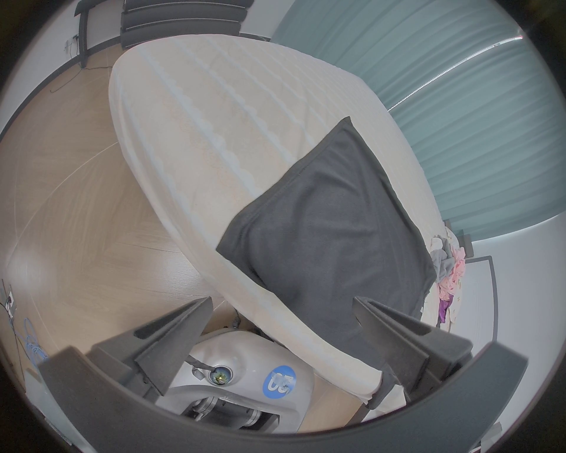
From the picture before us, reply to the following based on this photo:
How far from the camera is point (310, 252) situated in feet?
0.598

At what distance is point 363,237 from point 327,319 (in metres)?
0.142

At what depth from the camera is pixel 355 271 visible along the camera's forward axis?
210mm

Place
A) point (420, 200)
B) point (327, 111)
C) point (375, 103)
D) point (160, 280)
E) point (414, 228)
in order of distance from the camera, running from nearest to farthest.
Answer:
point (327, 111) < point (414, 228) < point (160, 280) < point (420, 200) < point (375, 103)

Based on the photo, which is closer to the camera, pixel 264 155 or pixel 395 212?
pixel 264 155

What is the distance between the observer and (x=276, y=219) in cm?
17.4

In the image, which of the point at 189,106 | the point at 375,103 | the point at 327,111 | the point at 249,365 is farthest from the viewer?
the point at 375,103

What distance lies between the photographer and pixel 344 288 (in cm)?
19.3

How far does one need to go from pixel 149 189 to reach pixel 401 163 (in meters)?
0.822

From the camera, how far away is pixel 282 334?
0.177m

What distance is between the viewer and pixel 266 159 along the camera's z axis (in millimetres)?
188

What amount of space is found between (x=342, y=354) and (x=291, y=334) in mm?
100

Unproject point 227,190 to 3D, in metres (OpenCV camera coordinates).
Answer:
(-0.059, -0.038, 0.158)

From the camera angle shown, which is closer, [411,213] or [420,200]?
[411,213]

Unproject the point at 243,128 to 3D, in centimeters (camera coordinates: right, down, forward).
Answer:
(-5.2, -13.1, 18.0)

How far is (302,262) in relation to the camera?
0.567 ft

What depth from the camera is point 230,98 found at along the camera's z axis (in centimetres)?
18.0

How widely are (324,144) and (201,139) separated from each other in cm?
20.7

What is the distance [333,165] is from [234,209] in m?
0.186

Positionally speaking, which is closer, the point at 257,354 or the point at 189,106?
the point at 189,106

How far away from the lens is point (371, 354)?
198 mm

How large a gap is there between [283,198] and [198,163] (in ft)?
0.351

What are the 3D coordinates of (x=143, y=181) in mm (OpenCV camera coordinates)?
(-235, -76, 198)
